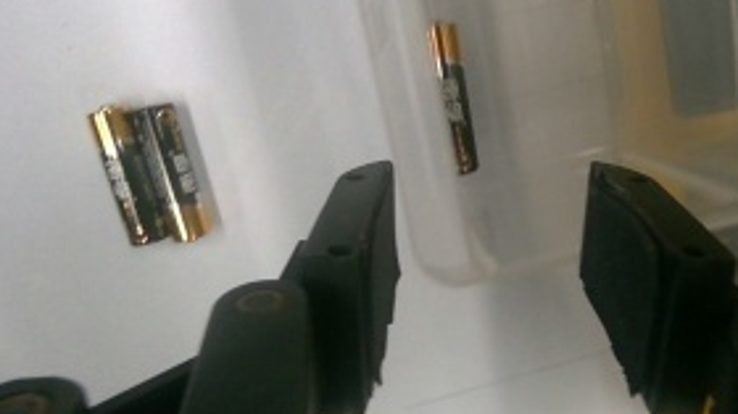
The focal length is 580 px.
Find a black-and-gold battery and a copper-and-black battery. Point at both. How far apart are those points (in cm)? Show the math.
Black-and-gold battery: at (156, 122), depth ≈ 19.5 cm
Copper-and-black battery: at (117, 141), depth ≈ 19.5 cm
Gap across the image ≈ 1.5 cm
Depth gap = 19.5 − 19.5 = 0.0 cm
Distance = √(gap across the image² + depth gap²) = √(1.5² + 0.0²) = 1.5 cm
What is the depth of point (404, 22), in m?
0.213
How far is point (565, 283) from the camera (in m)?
0.246
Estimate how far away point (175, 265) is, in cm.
22.0
